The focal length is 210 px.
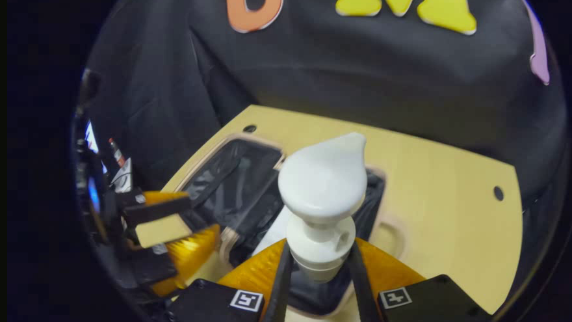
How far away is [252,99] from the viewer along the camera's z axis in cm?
67.6

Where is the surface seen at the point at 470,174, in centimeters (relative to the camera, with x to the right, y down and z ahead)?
(45.5, 3.6, 38.6)

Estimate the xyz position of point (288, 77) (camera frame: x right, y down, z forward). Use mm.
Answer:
(1, -272, 570)

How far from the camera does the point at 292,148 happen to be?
527mm

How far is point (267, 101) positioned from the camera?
0.662 m

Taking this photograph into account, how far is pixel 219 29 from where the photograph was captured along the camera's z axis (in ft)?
1.652

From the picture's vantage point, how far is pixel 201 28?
0.522 metres

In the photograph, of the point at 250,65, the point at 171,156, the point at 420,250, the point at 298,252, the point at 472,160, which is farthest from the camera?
the point at 171,156

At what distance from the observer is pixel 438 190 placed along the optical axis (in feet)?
1.271

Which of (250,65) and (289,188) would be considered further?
(250,65)

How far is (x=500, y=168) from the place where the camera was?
35.9cm

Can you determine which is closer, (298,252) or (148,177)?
(298,252)

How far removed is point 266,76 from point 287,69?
6.9cm

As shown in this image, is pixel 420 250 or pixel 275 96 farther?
pixel 275 96

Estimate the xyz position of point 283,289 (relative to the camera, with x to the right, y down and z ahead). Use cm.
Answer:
(-0.4, 7.3, 9.0)

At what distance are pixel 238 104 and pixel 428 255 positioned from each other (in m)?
0.714

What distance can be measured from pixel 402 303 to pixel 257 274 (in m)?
0.075

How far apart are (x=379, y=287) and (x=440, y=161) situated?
0.507 metres

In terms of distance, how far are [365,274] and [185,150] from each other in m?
0.891

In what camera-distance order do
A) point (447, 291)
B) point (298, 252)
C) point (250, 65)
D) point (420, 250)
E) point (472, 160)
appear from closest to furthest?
point (447, 291)
point (298, 252)
point (420, 250)
point (472, 160)
point (250, 65)

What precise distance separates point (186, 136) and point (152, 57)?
1.282ft

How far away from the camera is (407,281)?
0.076 meters

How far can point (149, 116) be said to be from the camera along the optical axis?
747 millimetres
